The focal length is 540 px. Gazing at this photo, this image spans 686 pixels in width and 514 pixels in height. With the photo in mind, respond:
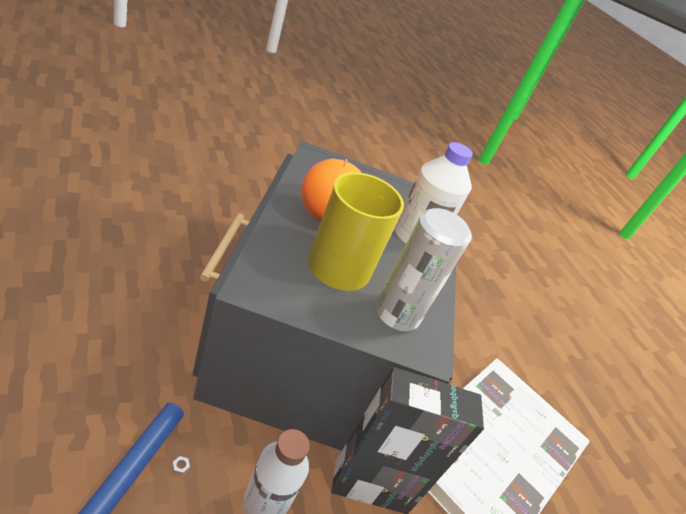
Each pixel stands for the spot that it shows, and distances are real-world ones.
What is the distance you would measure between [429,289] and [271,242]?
0.640ft

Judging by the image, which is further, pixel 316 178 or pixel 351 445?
pixel 316 178

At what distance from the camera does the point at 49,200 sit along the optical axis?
2.694ft

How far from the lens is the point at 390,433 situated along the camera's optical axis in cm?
53.1

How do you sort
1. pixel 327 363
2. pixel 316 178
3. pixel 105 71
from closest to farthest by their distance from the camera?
pixel 327 363 → pixel 316 178 → pixel 105 71

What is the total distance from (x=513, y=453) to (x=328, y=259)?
1.210ft

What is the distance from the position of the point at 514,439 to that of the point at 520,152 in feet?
3.139

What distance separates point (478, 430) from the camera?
50.9 cm

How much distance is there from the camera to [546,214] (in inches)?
49.87

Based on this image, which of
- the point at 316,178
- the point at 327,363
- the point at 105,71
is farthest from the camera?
the point at 105,71

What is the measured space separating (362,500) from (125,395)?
0.299 metres

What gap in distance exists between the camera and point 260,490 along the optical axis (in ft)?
1.741

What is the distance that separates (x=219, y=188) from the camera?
3.167 ft

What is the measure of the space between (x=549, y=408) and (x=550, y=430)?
0.038m

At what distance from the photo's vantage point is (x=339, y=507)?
61.1 cm

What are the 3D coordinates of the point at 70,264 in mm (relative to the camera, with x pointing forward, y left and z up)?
(745, 374, -10)

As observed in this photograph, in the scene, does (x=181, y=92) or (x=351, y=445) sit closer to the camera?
(x=351, y=445)

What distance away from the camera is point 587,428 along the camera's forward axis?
814mm

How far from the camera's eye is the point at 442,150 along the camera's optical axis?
134.6 centimetres

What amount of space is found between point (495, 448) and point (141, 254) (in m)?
0.563

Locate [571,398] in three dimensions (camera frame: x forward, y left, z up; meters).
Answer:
(0.849, -0.357, -0.222)

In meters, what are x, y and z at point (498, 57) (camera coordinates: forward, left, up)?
(2.065, -0.592, 0.758)

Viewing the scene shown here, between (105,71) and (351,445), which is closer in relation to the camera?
(351,445)
